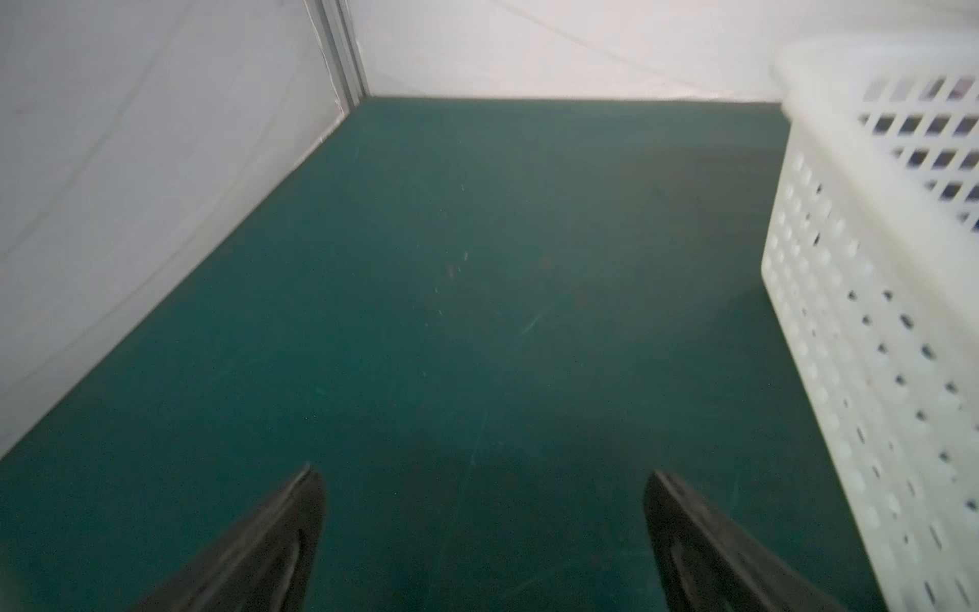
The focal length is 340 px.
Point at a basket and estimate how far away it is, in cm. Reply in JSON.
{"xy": [872, 247], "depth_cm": 9.8}
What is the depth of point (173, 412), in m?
0.18
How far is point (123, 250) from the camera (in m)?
0.25
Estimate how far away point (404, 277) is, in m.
0.23
